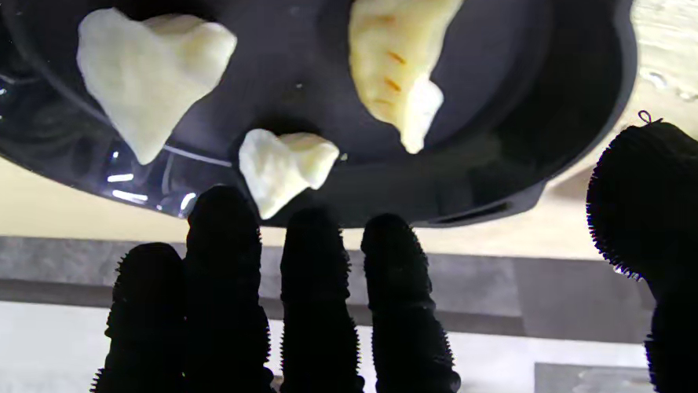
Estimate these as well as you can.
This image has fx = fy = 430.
<question>dumplings visible?</question>
<answer>yes</answer>
<question>Estimate the real-world distance between the point at (590, 69) and the lens located at (647, 260). Give it in cm. No need to be exact. Reply in plain English. If it isn't there, say skip.</question>
<answer>skip</answer>
